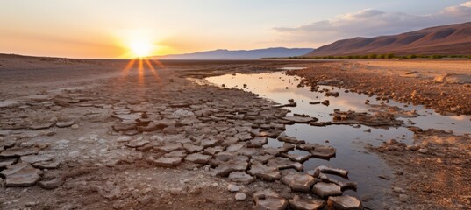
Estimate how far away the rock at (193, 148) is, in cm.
453.9
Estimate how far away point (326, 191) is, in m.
3.15
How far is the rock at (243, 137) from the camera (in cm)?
527.5
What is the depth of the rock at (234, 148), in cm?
466.4
